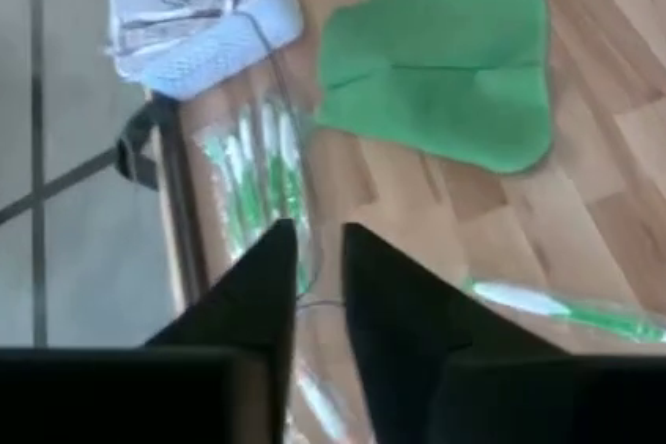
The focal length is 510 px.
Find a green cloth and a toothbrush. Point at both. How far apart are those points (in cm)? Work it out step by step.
Green cloth: pixel (433, 51), depth: about 43.2 cm
Toothbrush: pixel (625, 325), depth: about 31.7 cm
Offset in the image plane: about 21.5 cm
Depth offset = 43.2 - 31.7 = 11.5 cm
Distance = sqrt(offset in the image plane^2 + depth offset^2) = sqrt(21.5^2 + 11.5^2) = 24.4 cm
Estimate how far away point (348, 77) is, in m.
0.464
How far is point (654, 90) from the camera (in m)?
0.351
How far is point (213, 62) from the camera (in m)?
0.520
